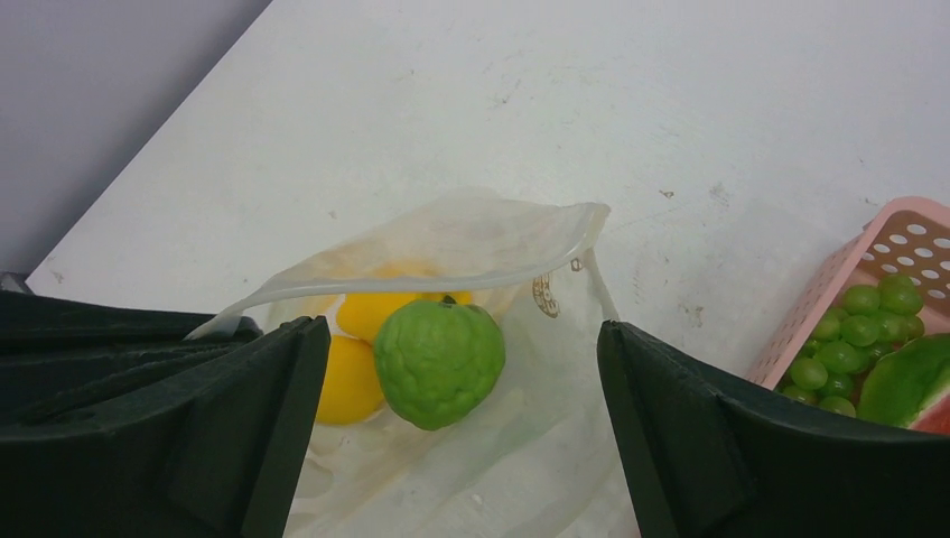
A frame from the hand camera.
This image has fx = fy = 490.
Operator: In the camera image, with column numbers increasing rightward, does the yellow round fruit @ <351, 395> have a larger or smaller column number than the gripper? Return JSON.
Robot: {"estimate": "smaller"}
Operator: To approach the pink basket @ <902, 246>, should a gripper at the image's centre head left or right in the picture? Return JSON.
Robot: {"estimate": "right"}
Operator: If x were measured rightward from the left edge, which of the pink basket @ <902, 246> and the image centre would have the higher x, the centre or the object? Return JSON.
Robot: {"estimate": "the object"}
